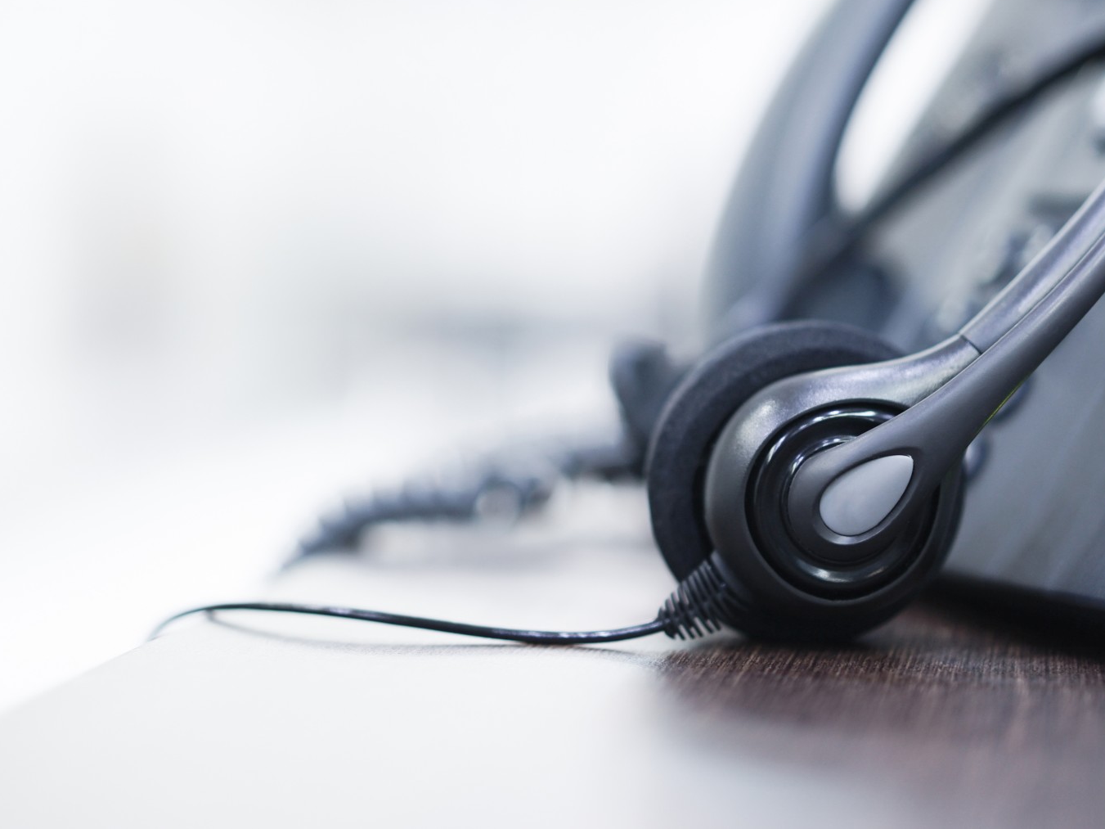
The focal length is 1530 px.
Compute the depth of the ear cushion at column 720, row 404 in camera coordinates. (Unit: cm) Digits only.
24.5
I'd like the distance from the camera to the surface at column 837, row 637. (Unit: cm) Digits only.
23.8
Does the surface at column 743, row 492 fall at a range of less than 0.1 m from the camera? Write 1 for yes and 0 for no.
0
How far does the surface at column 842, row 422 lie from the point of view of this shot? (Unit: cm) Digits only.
23.1
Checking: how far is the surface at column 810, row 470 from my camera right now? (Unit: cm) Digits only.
22.8
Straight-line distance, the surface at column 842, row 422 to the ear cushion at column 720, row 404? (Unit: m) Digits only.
0.021
